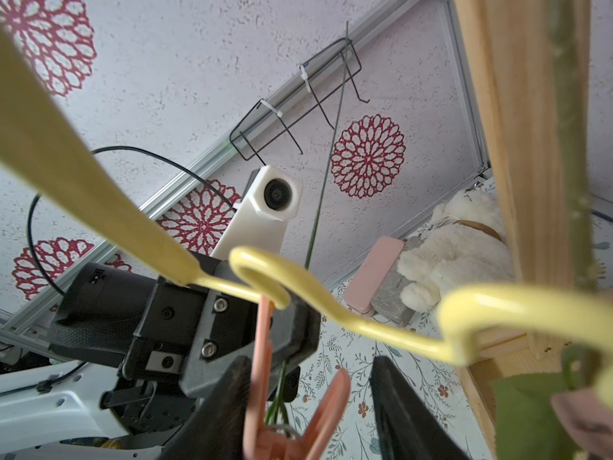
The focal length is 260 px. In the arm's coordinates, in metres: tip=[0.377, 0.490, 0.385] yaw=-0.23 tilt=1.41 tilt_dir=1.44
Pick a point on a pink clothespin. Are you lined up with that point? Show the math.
Pink clothespin: at (267, 444)
Where the gripper would land if it went straight down: (313, 371)
Offset right in the image ≈ -0.014 m
Offset up in the image ≈ -0.020 m
Image right, in the arm's axes = (cos(yaw), sin(yaw)) = (cos(-0.23), sin(-0.23)) = (0.974, -0.228)
Image up, in the arm's axes = (-sin(yaw), cos(yaw)) = (0.228, 0.974)
Move = offset right × image right + offset up × image up = -0.014 × (0.974, -0.228) + (-0.020) × (0.228, 0.974) = (-0.018, -0.016) m
Target = tip + move = (0.377, 0.490) + (-0.018, -0.016) = (0.359, 0.474) m
Distance to move = √((-0.018)² + (-0.016)²) = 0.024 m
Lined up (within 0.02 m)? 0.024 ≥ 0.02, so no
